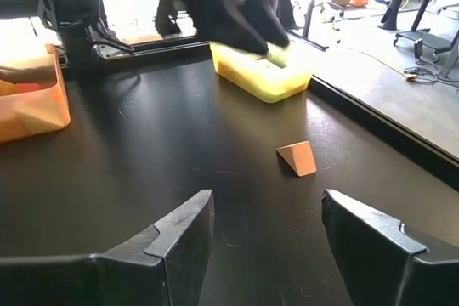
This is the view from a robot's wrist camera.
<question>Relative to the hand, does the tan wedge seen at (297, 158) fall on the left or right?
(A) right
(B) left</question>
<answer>A</answer>
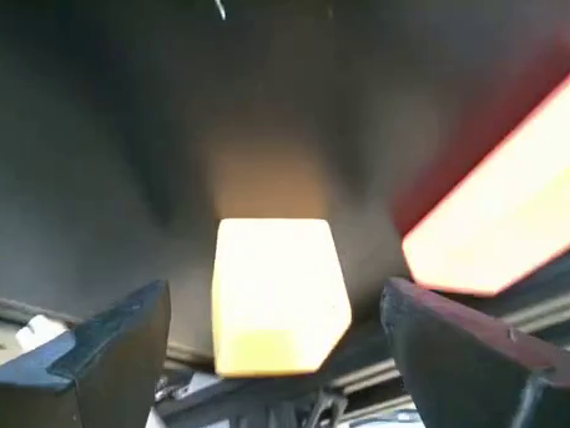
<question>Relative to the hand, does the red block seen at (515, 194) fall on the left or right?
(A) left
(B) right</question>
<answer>B</answer>
